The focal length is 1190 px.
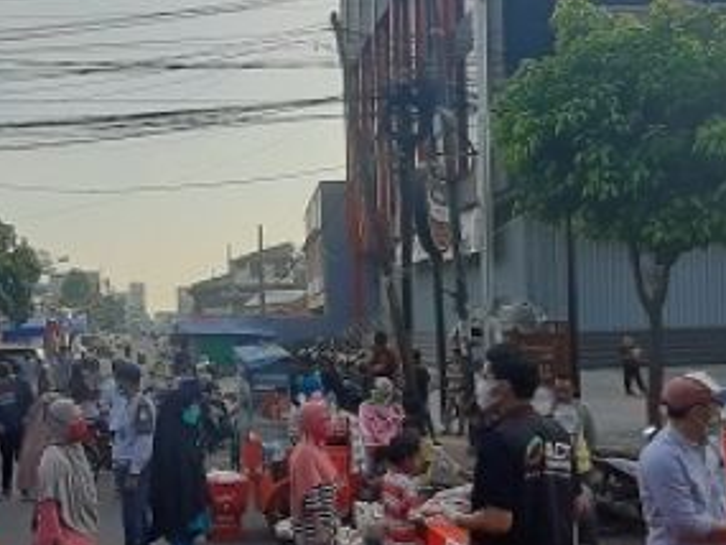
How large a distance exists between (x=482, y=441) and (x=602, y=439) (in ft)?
40.8

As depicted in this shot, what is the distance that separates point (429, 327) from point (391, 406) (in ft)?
103

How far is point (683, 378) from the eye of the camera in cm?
515

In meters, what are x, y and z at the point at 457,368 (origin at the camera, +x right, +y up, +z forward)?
(1.66, -1.70, 21.01)

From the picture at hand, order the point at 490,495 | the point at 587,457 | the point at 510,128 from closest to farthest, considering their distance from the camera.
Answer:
the point at 490,495
the point at 587,457
the point at 510,128

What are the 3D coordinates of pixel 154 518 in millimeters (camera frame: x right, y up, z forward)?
(-1246, -1466, 6979)

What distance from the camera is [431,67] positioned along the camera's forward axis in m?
23.4

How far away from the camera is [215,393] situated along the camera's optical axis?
1816 centimetres

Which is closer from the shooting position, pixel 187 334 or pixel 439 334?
pixel 439 334

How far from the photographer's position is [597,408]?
2343cm

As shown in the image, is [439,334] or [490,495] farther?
[439,334]

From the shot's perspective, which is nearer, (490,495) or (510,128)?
(490,495)

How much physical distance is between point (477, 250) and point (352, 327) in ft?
51.8

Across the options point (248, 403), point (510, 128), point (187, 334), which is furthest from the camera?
point (187, 334)

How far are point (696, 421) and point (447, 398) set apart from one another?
1606 cm

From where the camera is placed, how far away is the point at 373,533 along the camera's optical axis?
27.2 ft

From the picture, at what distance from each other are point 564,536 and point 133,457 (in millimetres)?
5704

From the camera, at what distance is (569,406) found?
9.92 metres

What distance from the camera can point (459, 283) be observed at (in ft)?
60.8

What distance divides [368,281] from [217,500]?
1563 inches

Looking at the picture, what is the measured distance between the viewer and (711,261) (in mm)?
27558

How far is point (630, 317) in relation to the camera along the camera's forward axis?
90.9 ft

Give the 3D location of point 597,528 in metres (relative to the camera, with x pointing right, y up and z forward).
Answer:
(2.03, -2.22, 10.27)
